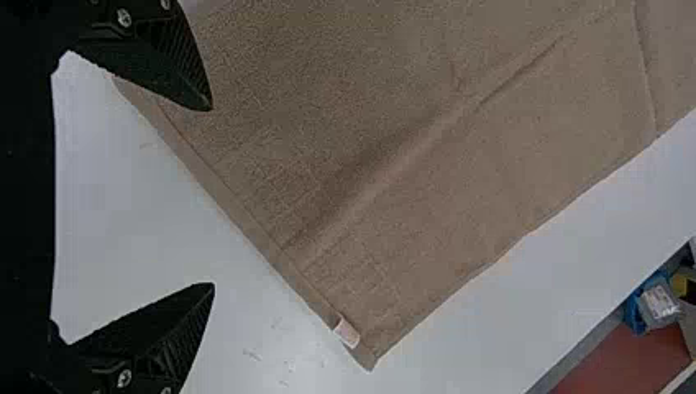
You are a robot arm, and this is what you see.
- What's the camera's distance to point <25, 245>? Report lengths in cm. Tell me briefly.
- Maybe 9.0 cm.
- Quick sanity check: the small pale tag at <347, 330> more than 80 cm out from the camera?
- no
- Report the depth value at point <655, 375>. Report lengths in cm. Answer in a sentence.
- Point <655, 375> sits about 218.0 cm away.
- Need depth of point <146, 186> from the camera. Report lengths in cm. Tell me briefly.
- Approximately 24.9 cm.
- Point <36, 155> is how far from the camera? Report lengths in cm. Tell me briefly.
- Approximately 9.2 cm.
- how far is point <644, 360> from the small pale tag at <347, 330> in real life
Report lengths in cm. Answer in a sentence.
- I get 260.3 cm.
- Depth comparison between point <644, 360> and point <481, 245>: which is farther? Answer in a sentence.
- I'd go with point <644, 360>.
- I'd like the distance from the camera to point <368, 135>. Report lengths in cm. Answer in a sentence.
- That's 28.9 cm.
